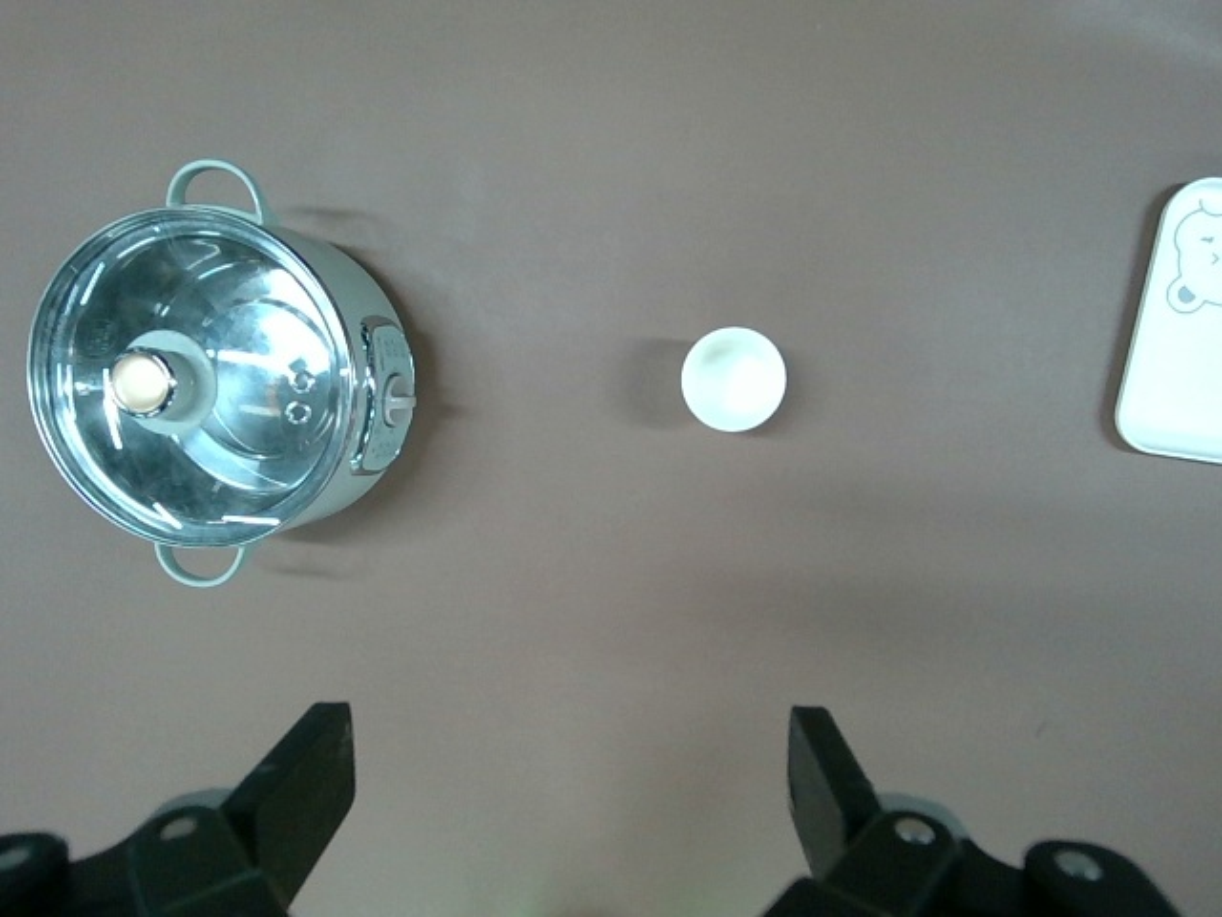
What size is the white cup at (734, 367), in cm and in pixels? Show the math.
Real size ≈ 7.8 cm
Opposite edges: (734, 327), (734, 430)
Apparent size = 430 - 327 = 103 px
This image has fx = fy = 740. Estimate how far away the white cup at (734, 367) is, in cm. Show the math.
Distance from the camera = focal length × real size / apparent size = 740 × 7.8 / 103 = 56.0 cm
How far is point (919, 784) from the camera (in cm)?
66.6
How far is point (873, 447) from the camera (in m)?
0.63
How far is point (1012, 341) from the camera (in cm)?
61.5
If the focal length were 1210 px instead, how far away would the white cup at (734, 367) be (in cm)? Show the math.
Distance from the camera = focal length × real size / apparent size = 1210 × 7.8 / 103 = 91.6 cm
